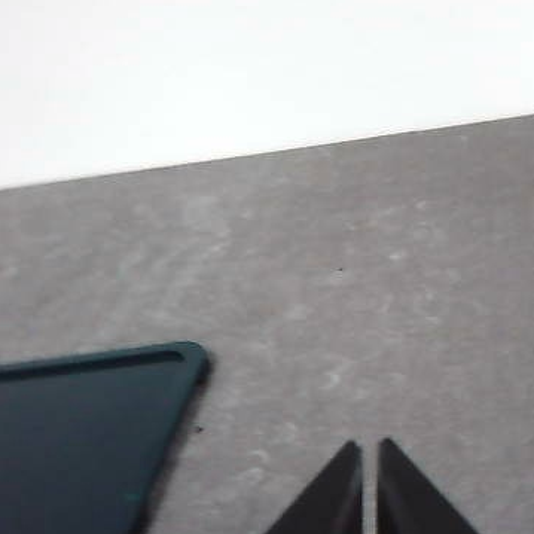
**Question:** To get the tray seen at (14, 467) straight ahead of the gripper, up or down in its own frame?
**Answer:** down

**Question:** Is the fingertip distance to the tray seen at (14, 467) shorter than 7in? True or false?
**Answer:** false

